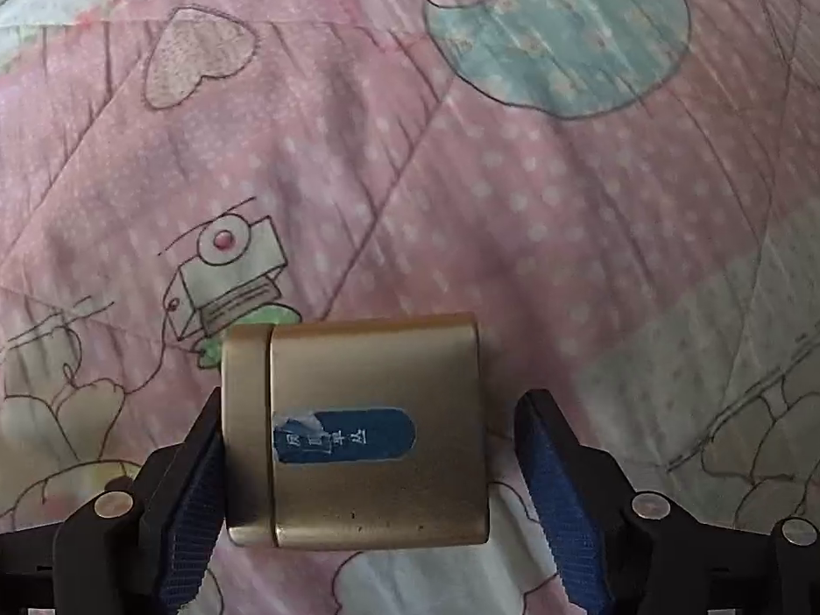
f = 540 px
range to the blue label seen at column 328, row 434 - 3.9 in.
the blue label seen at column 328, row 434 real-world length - 1.1 in.
